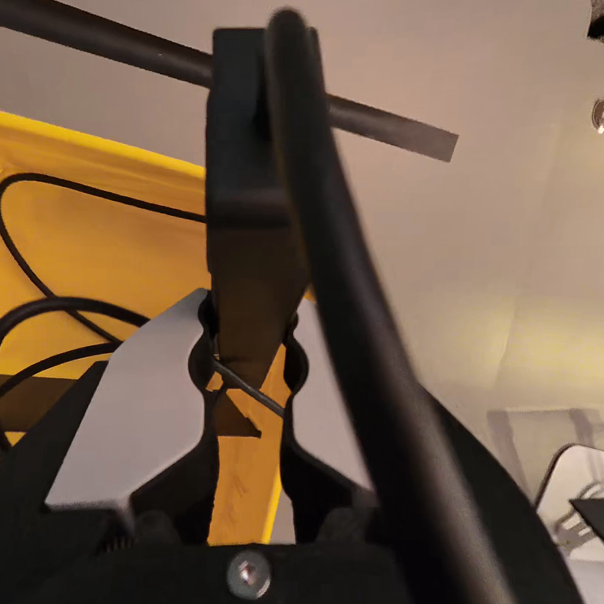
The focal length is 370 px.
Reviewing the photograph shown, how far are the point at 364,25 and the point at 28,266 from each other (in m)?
0.30

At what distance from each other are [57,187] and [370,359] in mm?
265

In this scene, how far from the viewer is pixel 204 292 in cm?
12.3

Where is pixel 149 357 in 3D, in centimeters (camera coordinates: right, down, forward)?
(-4.0, 1.5, 9.1)

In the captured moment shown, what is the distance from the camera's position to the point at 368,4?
0.996 ft

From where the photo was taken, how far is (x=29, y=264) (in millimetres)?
226

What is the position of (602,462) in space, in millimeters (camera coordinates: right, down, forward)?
(423, 233, 584)

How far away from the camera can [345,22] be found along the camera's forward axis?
0.30 metres

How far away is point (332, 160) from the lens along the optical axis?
0.05 m

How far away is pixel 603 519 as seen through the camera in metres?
0.38

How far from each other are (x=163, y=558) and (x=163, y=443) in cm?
2.3

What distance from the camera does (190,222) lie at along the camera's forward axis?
26.7 cm

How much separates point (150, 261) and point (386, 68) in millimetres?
244

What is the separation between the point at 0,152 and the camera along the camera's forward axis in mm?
173

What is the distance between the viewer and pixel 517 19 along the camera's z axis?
364 millimetres

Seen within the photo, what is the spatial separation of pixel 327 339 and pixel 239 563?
35 mm

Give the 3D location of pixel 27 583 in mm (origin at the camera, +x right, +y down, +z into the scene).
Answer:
(-39, 40, 46)
